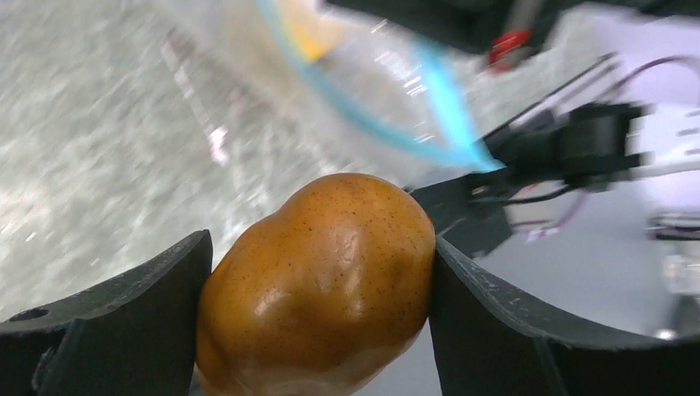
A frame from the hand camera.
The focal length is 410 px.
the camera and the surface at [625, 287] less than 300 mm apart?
nope
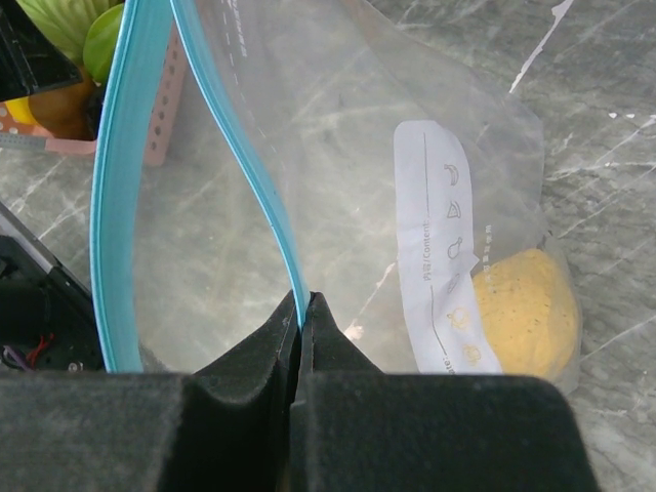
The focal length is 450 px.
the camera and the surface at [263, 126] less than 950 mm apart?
yep
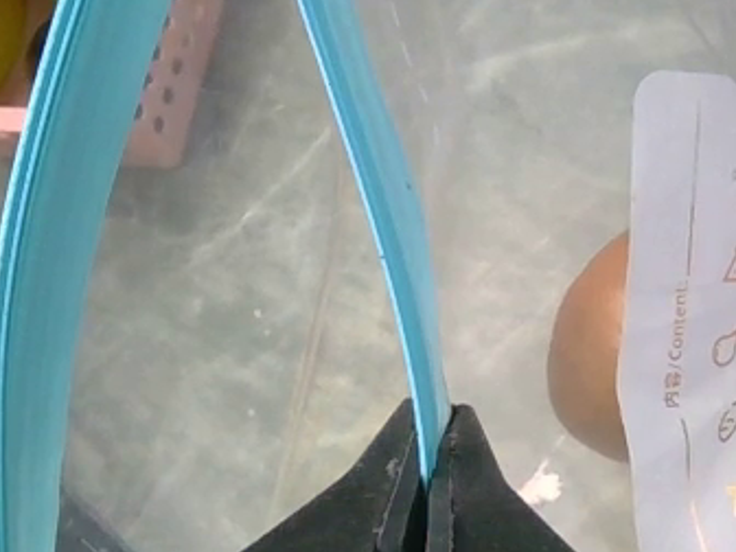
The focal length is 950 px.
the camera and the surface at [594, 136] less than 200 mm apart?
nope
